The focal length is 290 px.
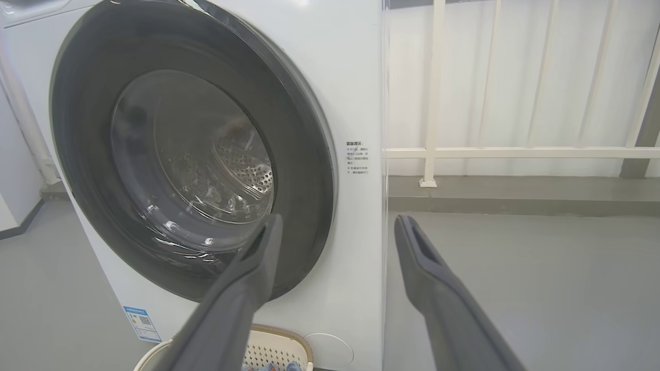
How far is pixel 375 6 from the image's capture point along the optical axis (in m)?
0.303

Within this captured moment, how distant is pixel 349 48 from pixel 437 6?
82.0 centimetres

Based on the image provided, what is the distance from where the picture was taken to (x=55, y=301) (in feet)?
2.719

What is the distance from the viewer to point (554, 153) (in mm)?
1081

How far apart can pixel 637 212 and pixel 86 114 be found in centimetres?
160.2

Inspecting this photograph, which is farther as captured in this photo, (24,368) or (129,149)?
(24,368)

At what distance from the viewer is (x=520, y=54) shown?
100.6 centimetres

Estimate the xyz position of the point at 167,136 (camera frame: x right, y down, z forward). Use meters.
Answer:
(-0.266, -0.079, 0.463)

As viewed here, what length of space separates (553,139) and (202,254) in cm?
128.5

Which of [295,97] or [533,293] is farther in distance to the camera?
[533,293]

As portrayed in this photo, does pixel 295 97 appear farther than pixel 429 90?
No

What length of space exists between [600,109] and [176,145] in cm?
138.5

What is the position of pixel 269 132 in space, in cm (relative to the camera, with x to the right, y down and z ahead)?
(-7.5, -6.6, 35.7)

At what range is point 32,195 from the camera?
1.390m

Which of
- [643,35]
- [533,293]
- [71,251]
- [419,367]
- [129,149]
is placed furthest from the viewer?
[71,251]

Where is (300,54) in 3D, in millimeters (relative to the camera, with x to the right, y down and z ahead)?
(-35, -156, 339)

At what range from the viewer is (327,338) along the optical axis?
1.731ft

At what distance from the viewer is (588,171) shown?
1.162m

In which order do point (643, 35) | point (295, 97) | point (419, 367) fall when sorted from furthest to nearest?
point (643, 35)
point (419, 367)
point (295, 97)

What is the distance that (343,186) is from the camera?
1.307 feet

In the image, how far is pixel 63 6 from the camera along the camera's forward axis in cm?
37.6

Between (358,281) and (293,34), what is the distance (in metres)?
0.366

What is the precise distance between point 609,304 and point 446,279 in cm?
92.6
